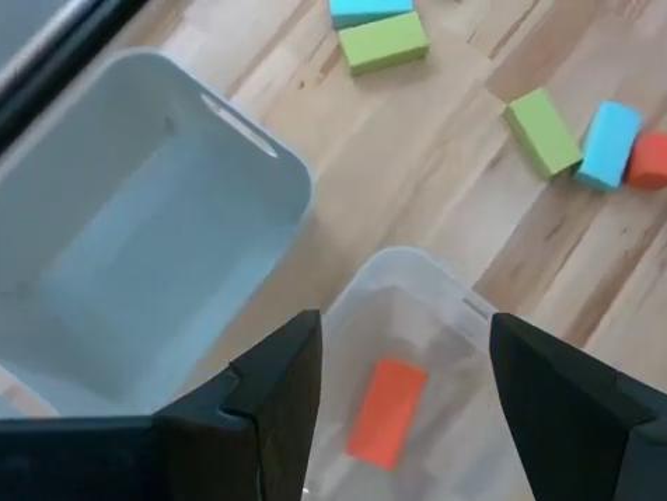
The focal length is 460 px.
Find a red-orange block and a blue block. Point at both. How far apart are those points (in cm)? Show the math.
Red-orange block: at (660, 155), depth ≈ 31.3 cm
Blue block: at (614, 132), depth ≈ 32.9 cm
Offset in the image plane ≈ 3.1 cm
Depth offset = 32.9 - 31.3 = 1.6 cm
Total distance = √(offset in the image plane² + depth offset²) = √(3.1² + 1.6²) = 3.5 cm
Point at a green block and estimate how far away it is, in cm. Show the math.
Pixel: (386, 42)
Opposite edges: (345, 53), (425, 33)
Size in pixels = √((425 - 345)² + (53 - 33)²) = 82 px
Physical size ≈ 6.1 cm
Distance from the camera = focal length · physical size / size in pixels = 460 · 6.1 / 82 = 34.2 cm
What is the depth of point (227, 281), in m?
0.312
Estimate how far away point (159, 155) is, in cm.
31.9
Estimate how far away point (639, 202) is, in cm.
33.9
